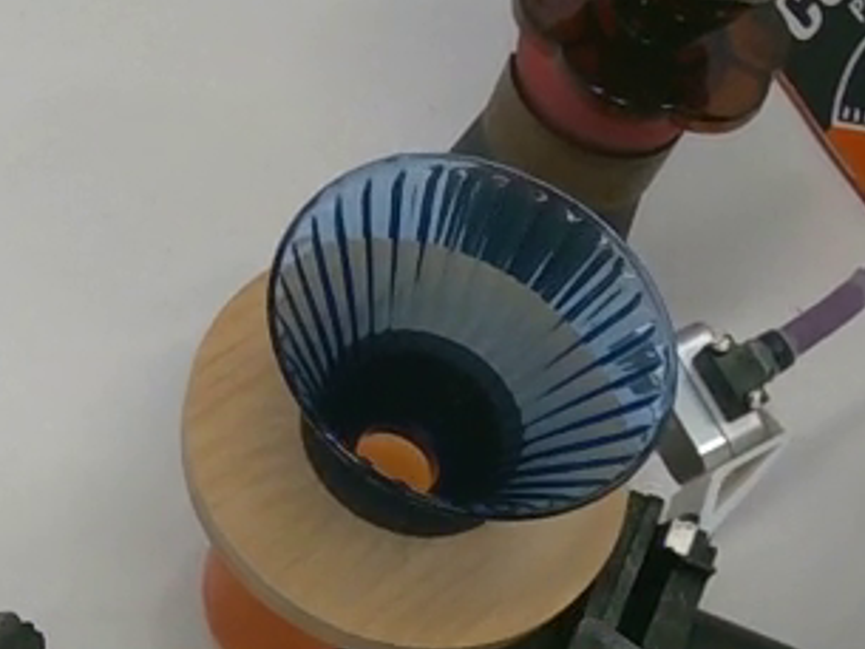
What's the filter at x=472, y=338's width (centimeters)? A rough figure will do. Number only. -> 9
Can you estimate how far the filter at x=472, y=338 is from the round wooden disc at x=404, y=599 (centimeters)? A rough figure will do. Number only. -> 7
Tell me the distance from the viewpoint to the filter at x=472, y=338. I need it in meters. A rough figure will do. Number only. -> 0.30
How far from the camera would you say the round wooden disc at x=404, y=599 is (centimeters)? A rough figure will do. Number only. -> 30
